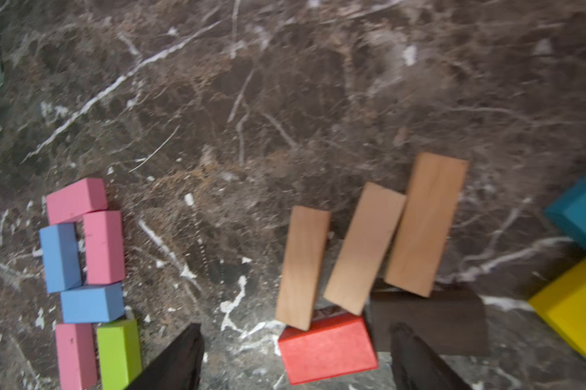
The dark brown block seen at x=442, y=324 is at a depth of thirteen centimetres.
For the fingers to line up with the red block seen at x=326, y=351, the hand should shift two centimetres to the right.
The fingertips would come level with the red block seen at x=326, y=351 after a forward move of three centimetres.
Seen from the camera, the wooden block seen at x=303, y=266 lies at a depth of fifteen centimetres.
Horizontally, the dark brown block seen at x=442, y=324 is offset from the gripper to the right.
